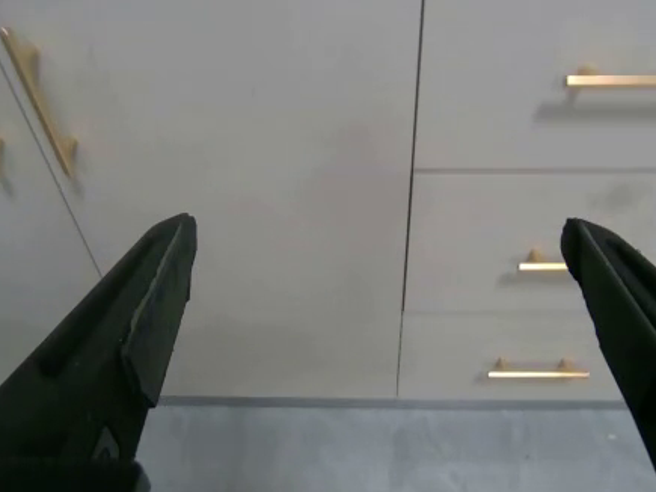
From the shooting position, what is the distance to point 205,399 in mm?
902

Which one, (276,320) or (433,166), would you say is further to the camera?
(276,320)

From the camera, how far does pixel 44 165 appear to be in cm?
54.7

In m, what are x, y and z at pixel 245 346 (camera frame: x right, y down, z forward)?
(-0.124, 0.153, 0.764)

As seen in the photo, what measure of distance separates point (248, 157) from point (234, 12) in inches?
5.69

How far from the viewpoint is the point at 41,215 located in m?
0.601

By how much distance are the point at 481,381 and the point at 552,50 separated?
532 mm

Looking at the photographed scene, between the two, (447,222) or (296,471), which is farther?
(296,471)

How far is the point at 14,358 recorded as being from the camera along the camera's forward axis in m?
0.828

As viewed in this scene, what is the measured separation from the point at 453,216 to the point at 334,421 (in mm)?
475

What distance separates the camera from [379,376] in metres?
0.799

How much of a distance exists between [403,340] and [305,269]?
20.1 cm

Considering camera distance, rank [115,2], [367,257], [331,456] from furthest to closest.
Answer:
[331,456] → [367,257] → [115,2]

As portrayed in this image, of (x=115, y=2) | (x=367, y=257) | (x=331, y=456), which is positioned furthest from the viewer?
(x=331, y=456)

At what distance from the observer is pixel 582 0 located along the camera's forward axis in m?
0.401

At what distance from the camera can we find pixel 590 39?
421 mm

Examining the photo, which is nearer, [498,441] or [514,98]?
[514,98]

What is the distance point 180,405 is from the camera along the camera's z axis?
35.75 inches

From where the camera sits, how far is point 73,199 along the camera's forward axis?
0.577m

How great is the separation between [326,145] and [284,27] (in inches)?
4.75

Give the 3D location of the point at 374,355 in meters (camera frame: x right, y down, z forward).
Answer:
(0.073, 0.167, 0.757)

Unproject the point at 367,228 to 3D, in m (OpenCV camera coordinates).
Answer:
(0.047, -0.020, 0.577)

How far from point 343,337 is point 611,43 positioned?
0.490 metres
